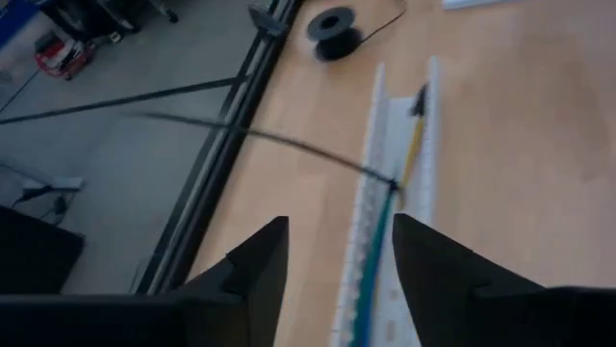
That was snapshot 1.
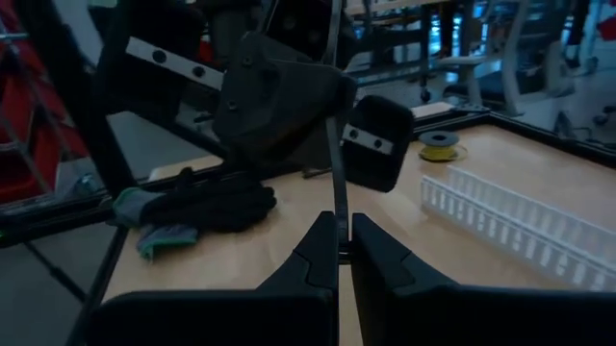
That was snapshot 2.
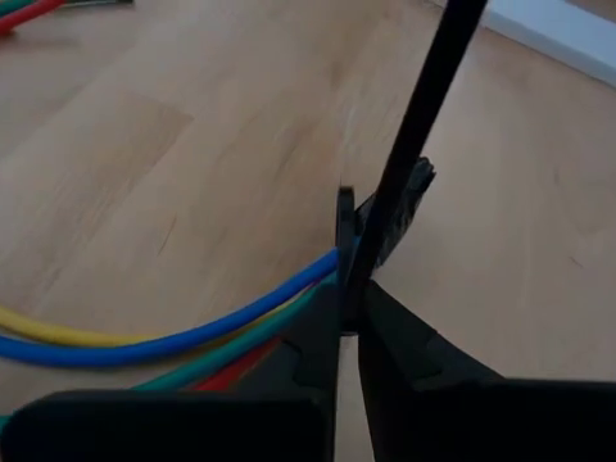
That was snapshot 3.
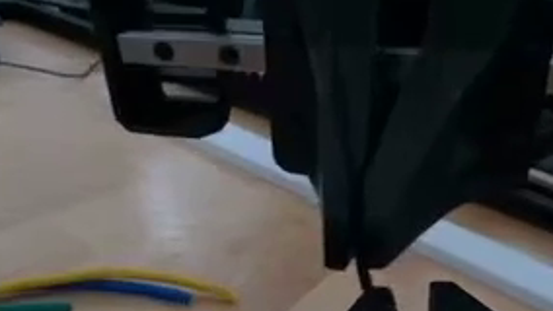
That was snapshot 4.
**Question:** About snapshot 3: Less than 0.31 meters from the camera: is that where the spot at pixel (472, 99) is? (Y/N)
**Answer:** Y

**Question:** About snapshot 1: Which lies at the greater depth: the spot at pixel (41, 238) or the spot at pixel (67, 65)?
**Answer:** the spot at pixel (67, 65)

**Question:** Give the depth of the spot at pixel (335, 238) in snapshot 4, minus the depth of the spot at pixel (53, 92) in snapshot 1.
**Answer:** -2.99 meters

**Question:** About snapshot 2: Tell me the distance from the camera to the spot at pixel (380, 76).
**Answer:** ~3.38 meters

